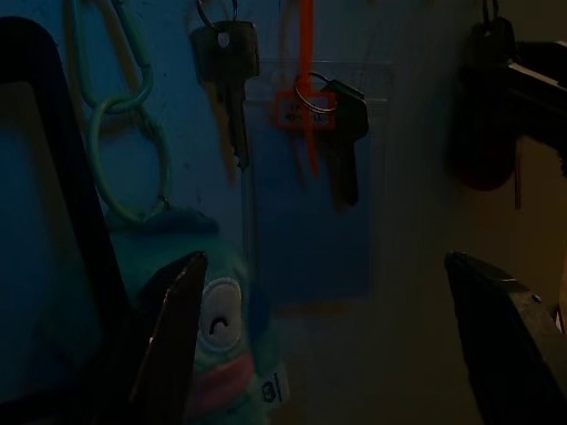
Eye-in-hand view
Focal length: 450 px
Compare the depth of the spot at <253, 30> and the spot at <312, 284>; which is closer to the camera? The spot at <253, 30>
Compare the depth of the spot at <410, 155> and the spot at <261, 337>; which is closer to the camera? The spot at <261, 337>
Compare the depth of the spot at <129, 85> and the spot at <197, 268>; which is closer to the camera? The spot at <197, 268>
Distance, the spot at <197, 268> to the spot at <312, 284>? ~0.110 metres
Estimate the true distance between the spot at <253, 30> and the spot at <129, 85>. ~0.048 metres
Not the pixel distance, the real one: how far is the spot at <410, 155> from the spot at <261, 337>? ~0.129 metres
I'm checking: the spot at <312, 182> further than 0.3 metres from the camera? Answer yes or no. No
